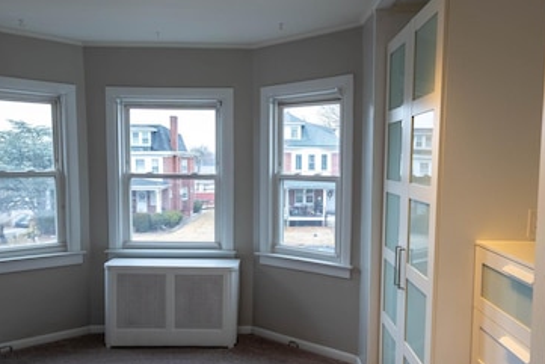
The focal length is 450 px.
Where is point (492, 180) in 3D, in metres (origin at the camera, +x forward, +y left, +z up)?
(1.91, -0.95, 0.01)

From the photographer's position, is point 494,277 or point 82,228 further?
point 82,228

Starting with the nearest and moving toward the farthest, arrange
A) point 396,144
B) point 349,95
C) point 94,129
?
1. point 396,144
2. point 349,95
3. point 94,129

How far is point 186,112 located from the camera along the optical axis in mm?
3962

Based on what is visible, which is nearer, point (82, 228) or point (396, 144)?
point (396, 144)

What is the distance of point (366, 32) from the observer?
319 centimetres

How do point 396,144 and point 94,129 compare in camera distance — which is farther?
point 94,129

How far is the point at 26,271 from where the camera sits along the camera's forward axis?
367 centimetres

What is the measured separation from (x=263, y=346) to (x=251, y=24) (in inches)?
99.0

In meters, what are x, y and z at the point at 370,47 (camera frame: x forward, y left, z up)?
(3.05, -0.67, 0.90)

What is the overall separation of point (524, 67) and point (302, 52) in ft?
6.39

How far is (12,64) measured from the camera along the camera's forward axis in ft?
11.7

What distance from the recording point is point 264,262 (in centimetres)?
382

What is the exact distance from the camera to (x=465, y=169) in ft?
6.25

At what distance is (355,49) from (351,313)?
1.96 meters

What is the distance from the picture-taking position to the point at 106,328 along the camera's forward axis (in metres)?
3.66

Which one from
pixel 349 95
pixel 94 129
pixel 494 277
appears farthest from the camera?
pixel 94 129

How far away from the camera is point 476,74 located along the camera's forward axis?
6.18 feet

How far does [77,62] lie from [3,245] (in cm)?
160

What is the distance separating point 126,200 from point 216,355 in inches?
60.8

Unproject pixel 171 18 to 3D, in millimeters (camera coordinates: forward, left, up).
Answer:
(3235, 704, 1141)

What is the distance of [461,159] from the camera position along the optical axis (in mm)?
1903

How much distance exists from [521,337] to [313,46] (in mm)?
2590
